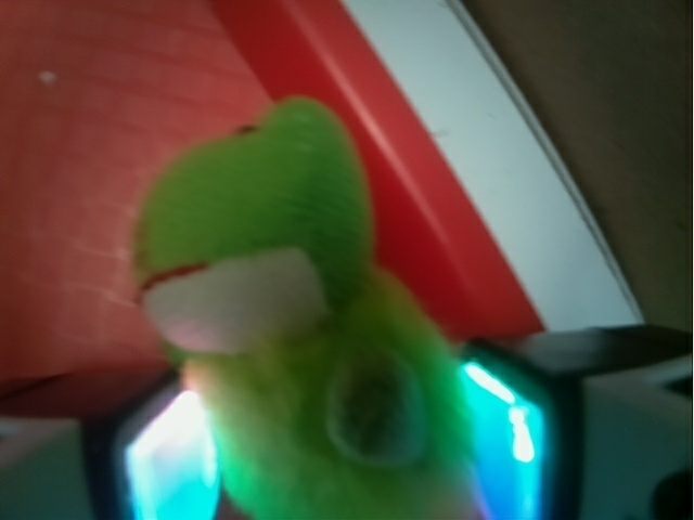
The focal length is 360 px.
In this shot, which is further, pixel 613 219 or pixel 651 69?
pixel 613 219

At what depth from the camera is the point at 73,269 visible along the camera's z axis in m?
0.068

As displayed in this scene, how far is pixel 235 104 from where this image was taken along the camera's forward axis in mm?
74

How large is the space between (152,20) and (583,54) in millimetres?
94

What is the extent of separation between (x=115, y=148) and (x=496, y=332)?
0.081m

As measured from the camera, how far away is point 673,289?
83 millimetres

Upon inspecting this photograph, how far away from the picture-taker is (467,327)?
6.5cm

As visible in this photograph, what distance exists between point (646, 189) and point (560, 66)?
0.035 m

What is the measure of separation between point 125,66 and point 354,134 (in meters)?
0.051

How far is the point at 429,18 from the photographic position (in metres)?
0.087

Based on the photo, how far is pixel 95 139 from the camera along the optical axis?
69 mm

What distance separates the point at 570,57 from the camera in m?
0.075

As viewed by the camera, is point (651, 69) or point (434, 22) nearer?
point (651, 69)

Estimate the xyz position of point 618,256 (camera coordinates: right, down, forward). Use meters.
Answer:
(0.079, -0.002, 0.092)

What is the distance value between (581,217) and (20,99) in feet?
0.447

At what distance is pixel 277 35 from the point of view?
0.211 feet

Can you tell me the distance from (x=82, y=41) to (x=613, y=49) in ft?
0.364

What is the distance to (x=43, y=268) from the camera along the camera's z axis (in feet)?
0.218

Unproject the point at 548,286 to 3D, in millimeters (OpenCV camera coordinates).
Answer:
(56, 5, 90)

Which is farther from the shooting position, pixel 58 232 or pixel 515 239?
pixel 515 239

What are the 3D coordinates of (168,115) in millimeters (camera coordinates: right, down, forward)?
(-33, -31, 72)
